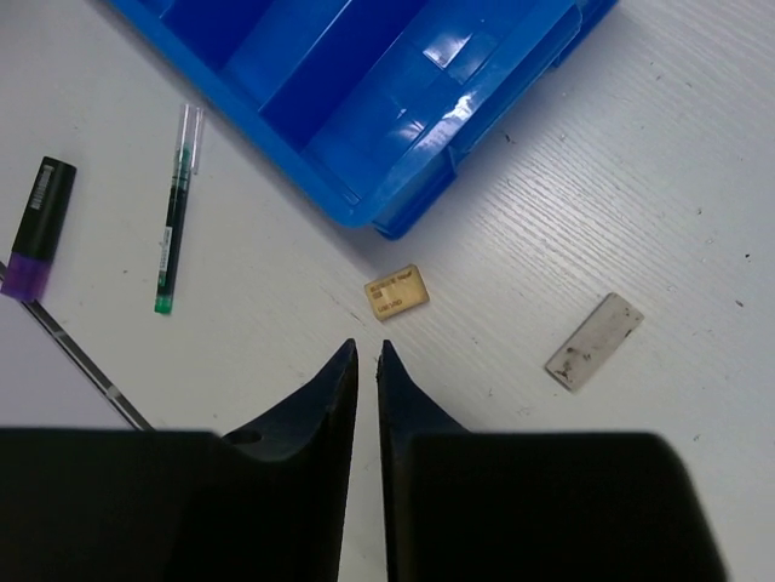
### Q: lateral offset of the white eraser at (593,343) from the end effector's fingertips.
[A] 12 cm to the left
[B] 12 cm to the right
[B]

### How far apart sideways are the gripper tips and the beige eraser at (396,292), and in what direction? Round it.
1 cm to the right

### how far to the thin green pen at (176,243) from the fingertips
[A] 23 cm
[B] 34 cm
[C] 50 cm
[A]

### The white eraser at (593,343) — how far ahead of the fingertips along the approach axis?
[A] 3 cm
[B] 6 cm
[B]

